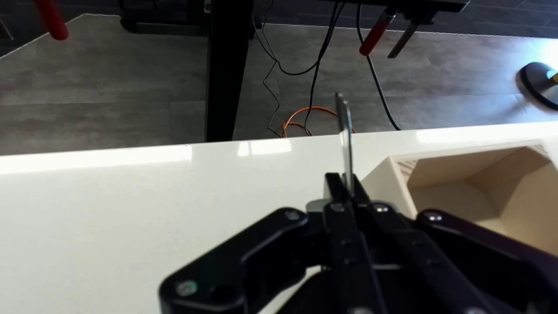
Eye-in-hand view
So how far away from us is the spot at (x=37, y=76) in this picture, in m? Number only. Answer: 1.154
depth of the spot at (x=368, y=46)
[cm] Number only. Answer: 56.0
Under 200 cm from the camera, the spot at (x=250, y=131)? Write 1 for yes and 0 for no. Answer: 1
